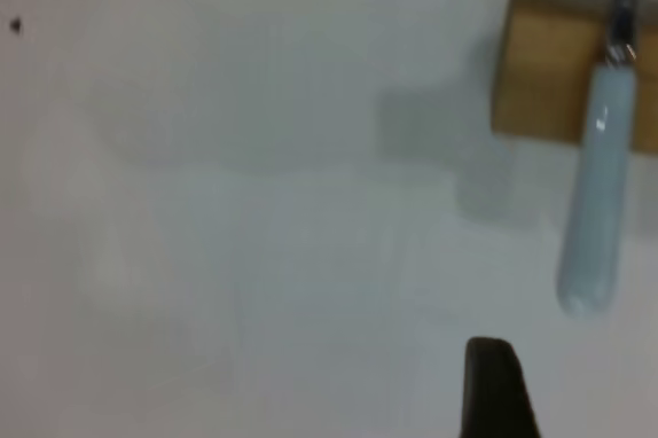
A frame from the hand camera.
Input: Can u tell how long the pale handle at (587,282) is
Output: Estimated 6.2 centimeters.
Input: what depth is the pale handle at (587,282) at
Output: About 17.5 centimeters from the camera.
